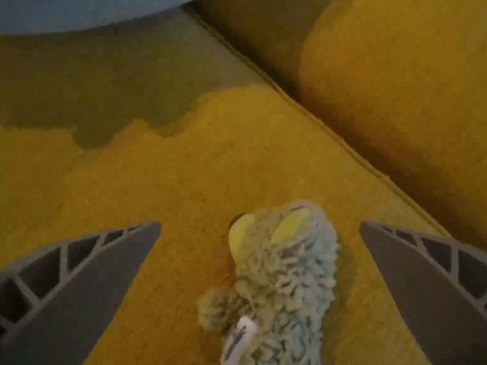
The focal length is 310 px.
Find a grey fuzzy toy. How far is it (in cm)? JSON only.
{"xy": [275, 322], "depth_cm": 12.7}
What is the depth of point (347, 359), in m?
0.16
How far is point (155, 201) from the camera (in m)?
0.21
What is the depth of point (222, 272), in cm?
18.3
